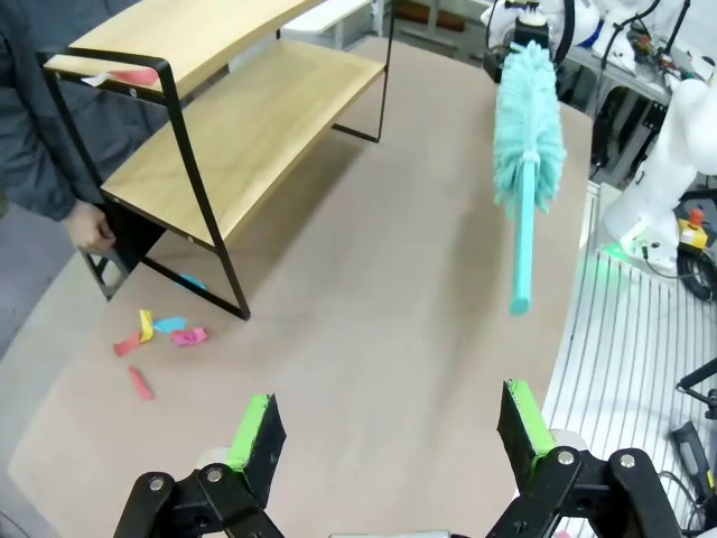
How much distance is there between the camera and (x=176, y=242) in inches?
22.48

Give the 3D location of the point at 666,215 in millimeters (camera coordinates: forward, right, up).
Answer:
(702, 650, 130)

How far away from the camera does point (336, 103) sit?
506 millimetres

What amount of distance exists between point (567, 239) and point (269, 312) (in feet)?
1.60

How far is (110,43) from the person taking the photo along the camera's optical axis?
0.27 m

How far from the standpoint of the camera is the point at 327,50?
1.937ft

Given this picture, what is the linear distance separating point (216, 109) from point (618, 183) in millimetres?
2138

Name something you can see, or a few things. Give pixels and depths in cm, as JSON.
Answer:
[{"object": "shelf", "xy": [242, 136], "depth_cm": 46.4}]

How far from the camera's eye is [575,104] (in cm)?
217.3

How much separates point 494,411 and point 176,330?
42.3 centimetres

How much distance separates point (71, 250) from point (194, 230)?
1.61 m

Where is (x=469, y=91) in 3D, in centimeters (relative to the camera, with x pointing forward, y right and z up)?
(83.5, 23.8, 41.7)

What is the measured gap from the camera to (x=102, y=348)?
0.47m

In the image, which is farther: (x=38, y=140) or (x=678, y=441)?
(x=678, y=441)

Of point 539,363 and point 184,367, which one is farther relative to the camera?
point 539,363

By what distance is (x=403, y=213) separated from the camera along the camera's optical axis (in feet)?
2.05

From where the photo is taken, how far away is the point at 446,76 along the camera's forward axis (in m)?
0.86

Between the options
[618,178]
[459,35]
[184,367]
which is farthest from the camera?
[459,35]
